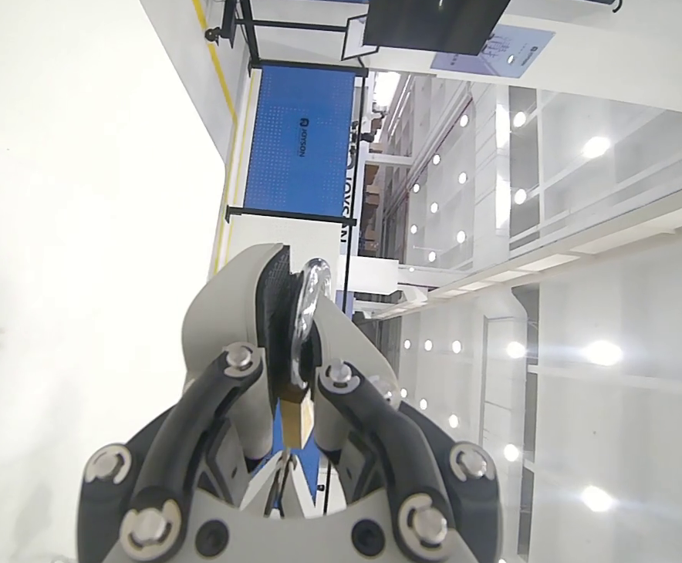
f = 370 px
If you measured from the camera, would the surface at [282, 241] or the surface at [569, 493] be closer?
The surface at [282, 241]
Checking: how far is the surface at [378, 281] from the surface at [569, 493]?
4.2m
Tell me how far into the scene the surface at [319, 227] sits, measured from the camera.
3.3m
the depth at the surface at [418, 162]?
7.2m
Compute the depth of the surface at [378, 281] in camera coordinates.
7.0m
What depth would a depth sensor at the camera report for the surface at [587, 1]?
2.9m
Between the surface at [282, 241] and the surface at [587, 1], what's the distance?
3.1m
